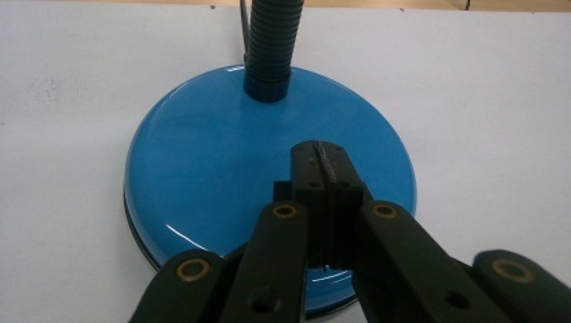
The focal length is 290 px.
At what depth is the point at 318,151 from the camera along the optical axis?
10.1 cm

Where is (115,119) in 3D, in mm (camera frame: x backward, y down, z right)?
(-163, -24, -96)

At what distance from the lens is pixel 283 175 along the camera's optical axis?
0.13 metres

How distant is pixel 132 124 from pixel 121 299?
0.306ft

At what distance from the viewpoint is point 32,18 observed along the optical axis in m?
0.21

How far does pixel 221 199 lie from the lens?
11.6cm

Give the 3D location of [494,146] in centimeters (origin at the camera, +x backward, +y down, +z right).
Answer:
(-19.8, -1.1, 14.3)

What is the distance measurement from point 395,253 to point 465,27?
341 millimetres

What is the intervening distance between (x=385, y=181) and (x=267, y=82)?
0.07m

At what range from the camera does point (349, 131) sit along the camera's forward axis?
14.9 cm

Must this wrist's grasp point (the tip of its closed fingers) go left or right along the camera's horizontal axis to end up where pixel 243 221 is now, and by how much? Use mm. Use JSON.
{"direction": "left", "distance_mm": 26}

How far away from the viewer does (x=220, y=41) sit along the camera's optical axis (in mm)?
227

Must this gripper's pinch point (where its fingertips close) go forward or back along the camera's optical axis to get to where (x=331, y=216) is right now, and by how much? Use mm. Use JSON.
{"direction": "back", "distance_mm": 32}

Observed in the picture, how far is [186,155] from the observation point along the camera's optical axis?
126mm

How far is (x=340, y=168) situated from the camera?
0.09 metres

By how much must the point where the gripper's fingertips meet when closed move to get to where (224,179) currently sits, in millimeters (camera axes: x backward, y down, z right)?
(-10, 5, -35)

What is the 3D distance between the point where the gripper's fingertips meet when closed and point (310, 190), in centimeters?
3.2

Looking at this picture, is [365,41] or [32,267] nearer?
[32,267]

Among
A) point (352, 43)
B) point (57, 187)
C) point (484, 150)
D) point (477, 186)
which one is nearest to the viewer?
point (57, 187)

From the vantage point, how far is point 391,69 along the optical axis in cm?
23.7

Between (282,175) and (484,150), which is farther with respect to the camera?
(484,150)

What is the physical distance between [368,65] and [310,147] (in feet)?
0.52

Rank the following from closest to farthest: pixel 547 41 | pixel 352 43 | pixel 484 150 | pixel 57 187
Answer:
pixel 57 187, pixel 484 150, pixel 352 43, pixel 547 41

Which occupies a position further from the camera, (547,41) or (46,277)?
(547,41)

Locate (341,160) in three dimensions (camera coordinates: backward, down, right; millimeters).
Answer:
(-94, 0, 18)

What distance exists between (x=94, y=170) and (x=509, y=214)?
22.2 cm

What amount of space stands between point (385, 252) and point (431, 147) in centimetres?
15.0
